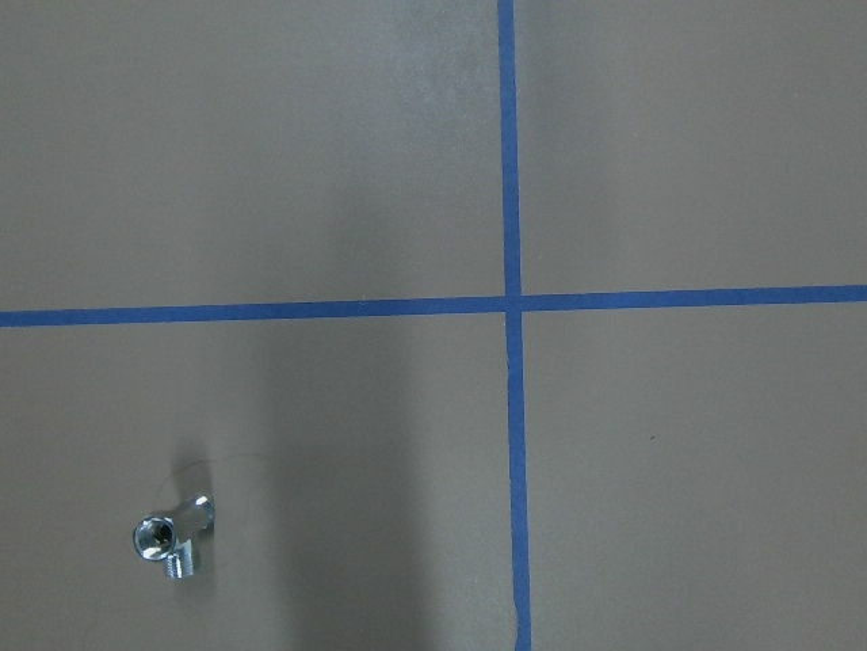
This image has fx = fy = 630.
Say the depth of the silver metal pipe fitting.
Approximately 34.5 centimeters.
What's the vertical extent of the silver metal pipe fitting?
Approximately 6.2 centimeters.
